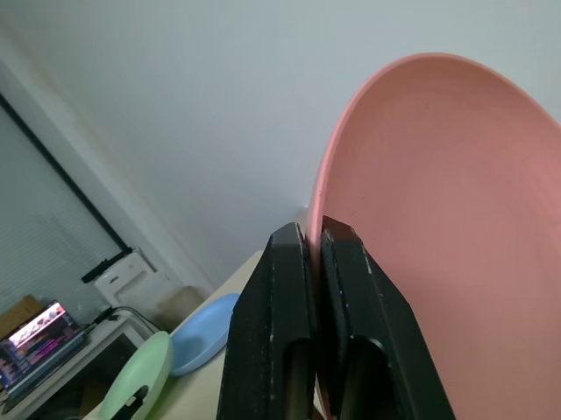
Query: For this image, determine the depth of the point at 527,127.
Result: Around 17 centimeters.
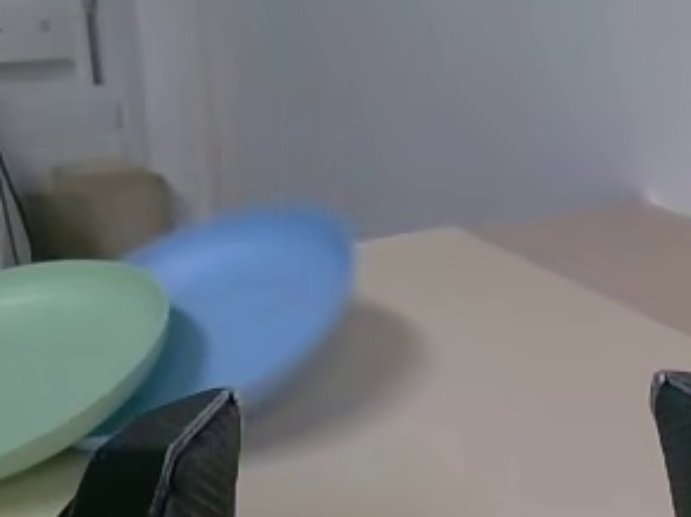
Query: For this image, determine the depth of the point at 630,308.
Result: Around 61 centimeters.
